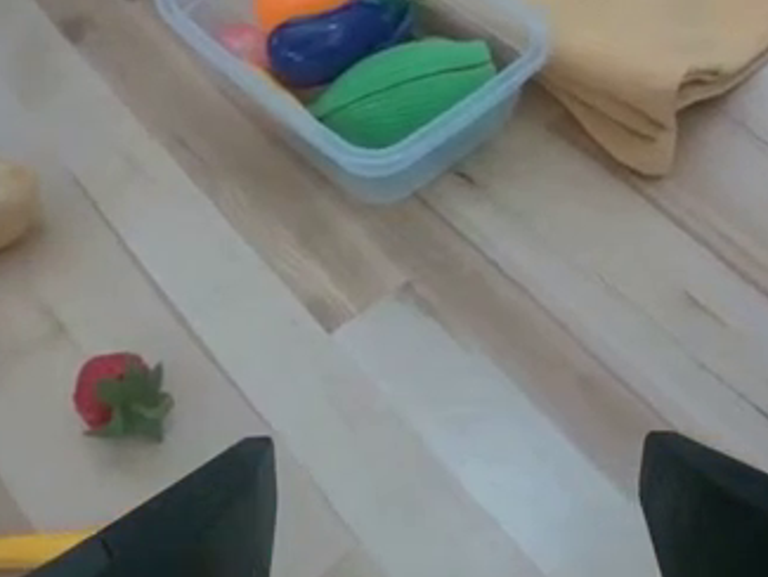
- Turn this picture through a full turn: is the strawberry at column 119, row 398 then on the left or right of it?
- Left
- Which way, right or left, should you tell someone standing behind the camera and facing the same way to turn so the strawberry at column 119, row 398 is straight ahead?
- Left
